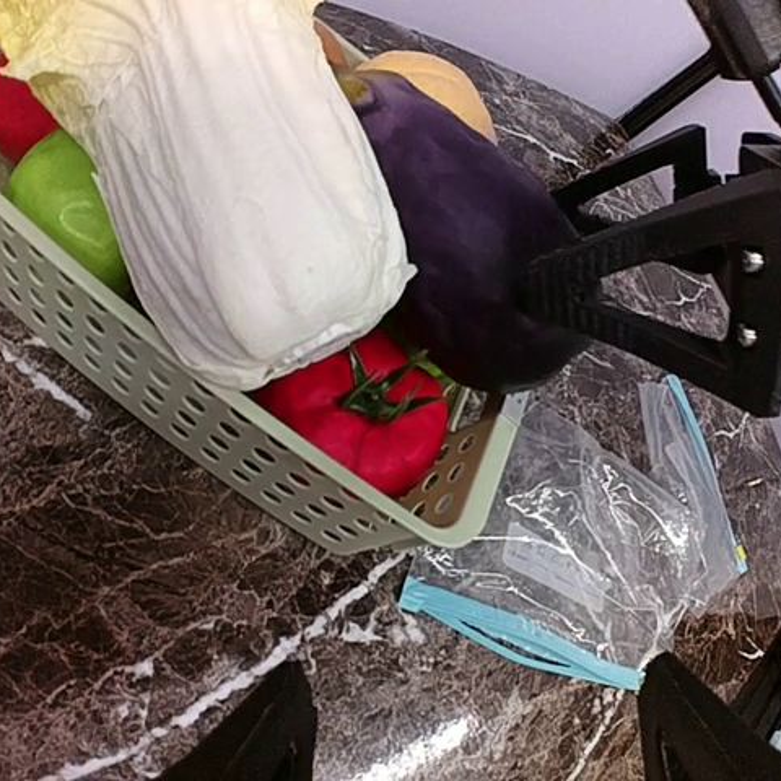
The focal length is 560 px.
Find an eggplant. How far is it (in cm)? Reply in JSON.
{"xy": [477, 215], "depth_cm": 17.6}
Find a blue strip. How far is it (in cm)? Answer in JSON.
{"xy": [485, 625], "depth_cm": 26.9}
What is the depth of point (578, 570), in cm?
33.2
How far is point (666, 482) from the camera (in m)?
0.434
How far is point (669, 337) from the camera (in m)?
0.148
